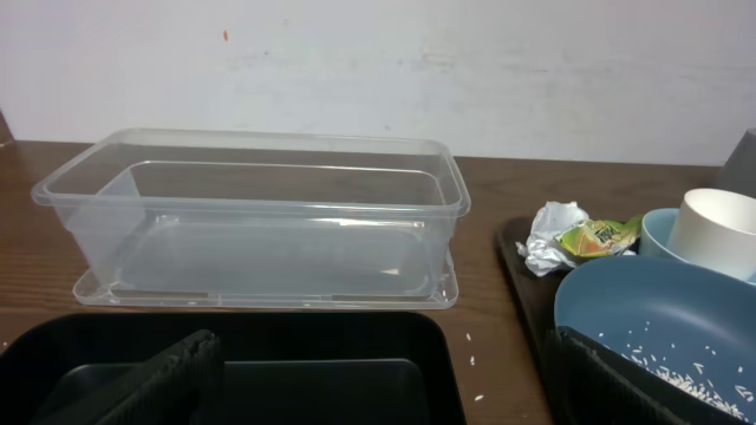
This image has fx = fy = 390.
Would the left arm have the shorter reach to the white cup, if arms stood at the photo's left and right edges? no
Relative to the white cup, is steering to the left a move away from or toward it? away from
